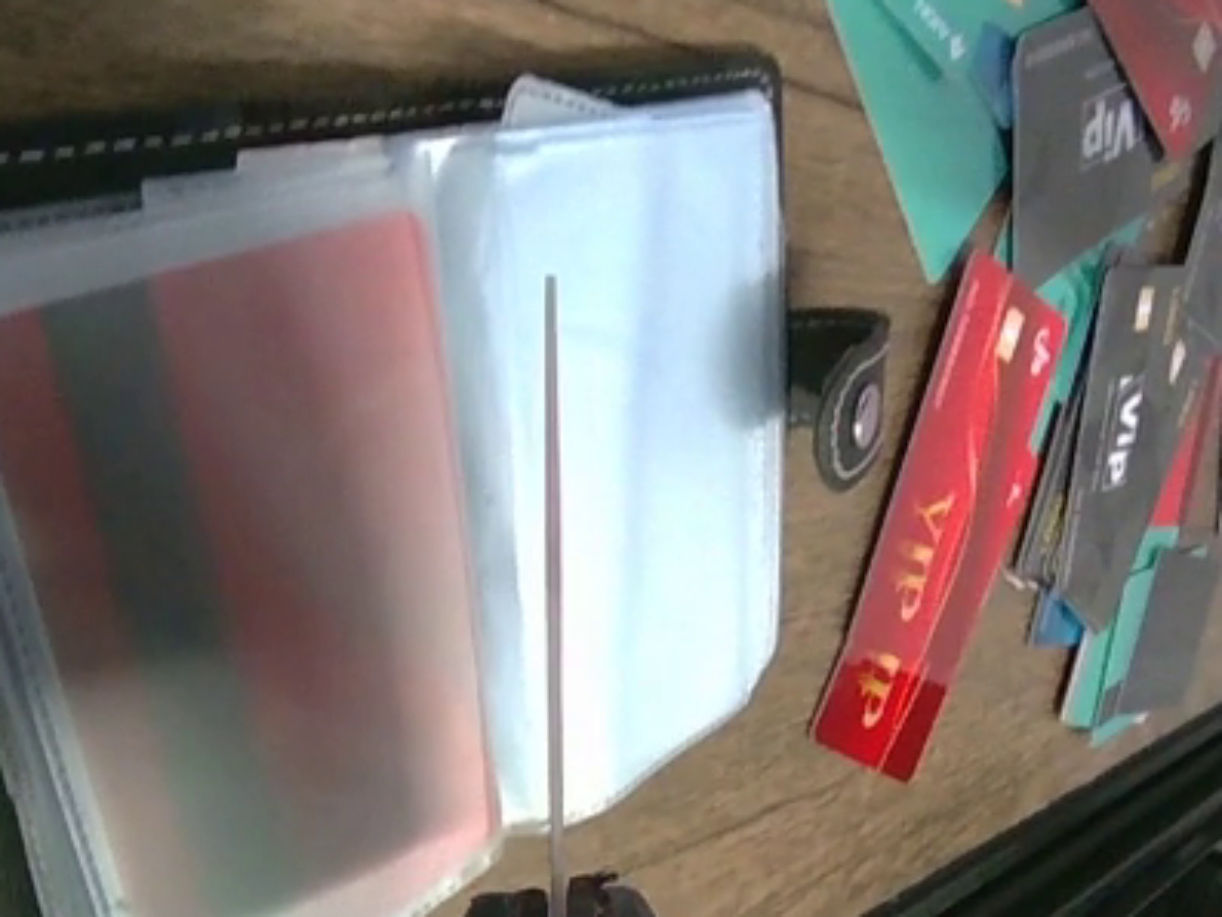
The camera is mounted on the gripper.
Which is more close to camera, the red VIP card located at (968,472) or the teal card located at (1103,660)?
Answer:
the red VIP card
